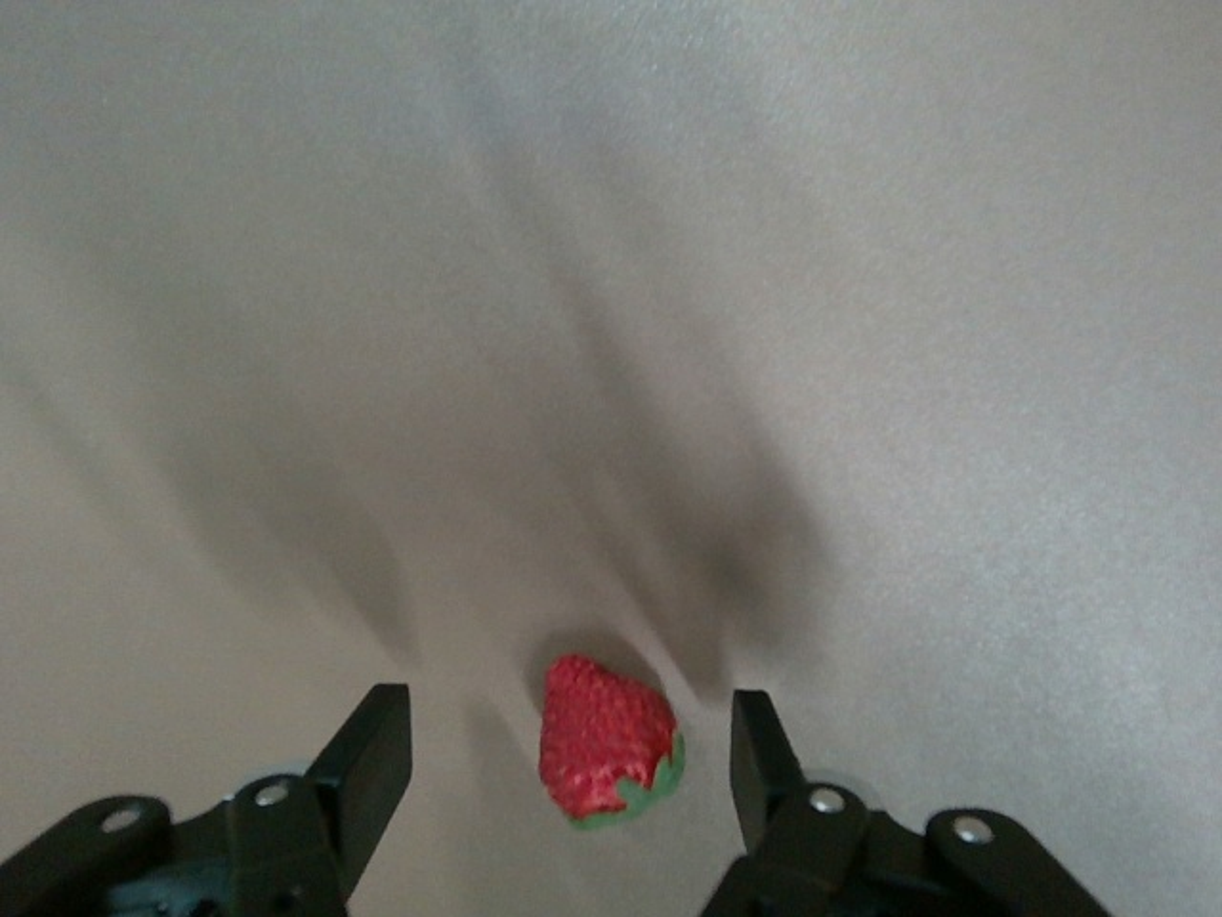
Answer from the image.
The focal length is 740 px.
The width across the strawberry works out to 3.1 centimetres.
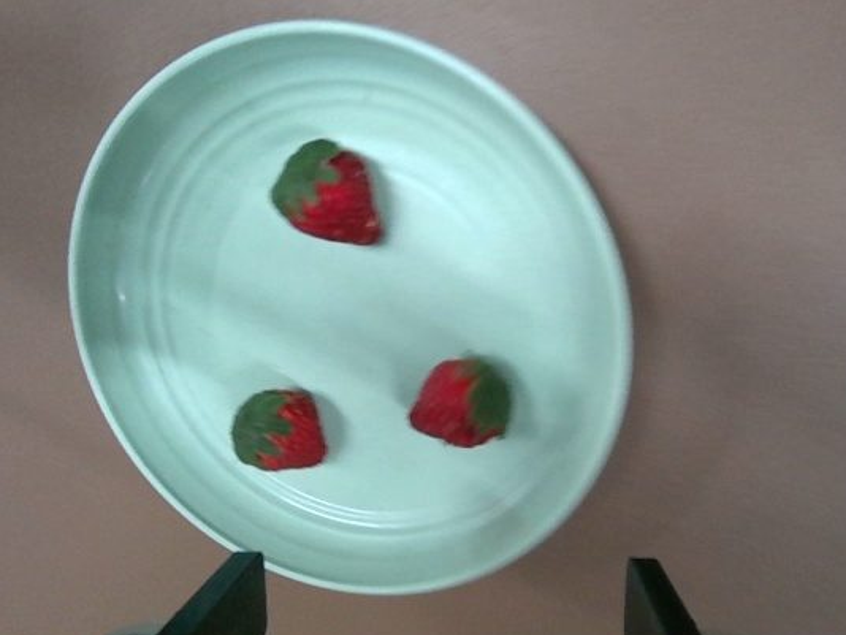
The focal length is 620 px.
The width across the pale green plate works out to 19.6 centimetres.
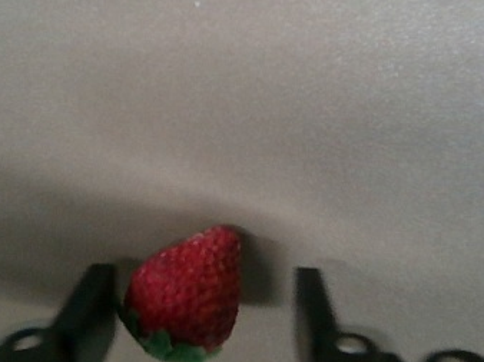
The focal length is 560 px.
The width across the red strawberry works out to 3.0 centimetres.
